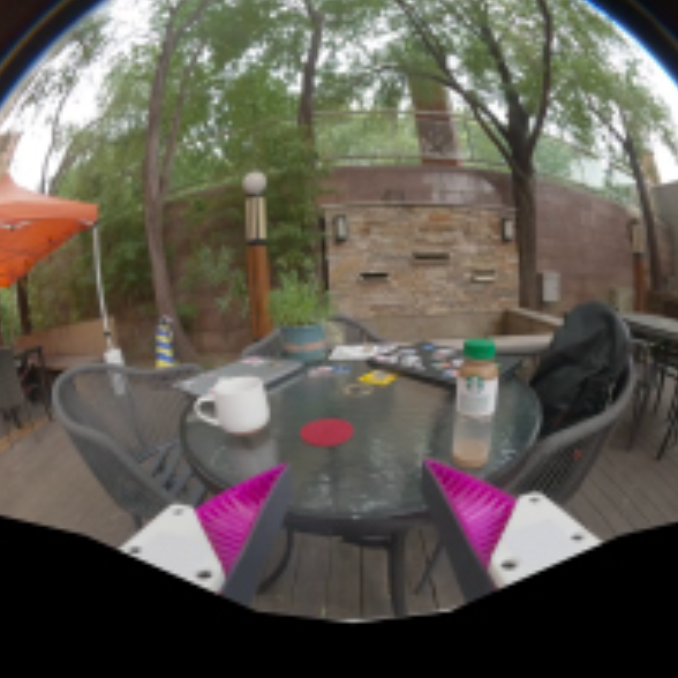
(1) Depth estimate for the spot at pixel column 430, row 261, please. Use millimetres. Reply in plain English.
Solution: Along the camera's viewing axis, the spot at pixel column 430, row 261 is 3468 mm out.
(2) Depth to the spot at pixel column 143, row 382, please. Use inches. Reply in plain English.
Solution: From where the picture was taken, the spot at pixel column 143, row 382 is about 38.1 in away.
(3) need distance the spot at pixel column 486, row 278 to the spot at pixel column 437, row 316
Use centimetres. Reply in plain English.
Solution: The spot at pixel column 486, row 278 and the spot at pixel column 437, row 316 are 83.2 cm apart.
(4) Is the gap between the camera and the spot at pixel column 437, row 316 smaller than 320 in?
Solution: yes
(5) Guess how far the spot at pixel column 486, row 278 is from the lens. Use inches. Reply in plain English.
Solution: The distance between the lens and the spot at pixel column 486, row 278 is 138.0 in.
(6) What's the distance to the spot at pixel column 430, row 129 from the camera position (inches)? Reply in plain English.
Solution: Measured from the camera, the spot at pixel column 430, row 129 is 123.4 in away.
